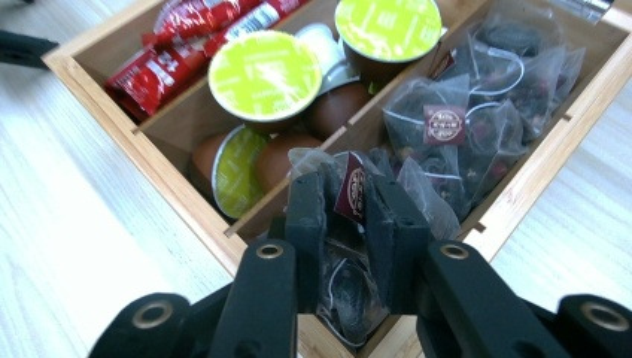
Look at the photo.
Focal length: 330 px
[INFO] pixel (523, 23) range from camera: 0.183 metres
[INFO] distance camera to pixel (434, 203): 0.143 metres
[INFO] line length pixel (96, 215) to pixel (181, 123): 0.105 metres
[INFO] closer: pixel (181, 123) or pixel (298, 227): Pixel (298, 227)
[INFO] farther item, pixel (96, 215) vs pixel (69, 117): Pixel (69, 117)
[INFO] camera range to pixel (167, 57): 0.186 metres
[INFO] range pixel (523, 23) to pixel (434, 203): 0.126 metres
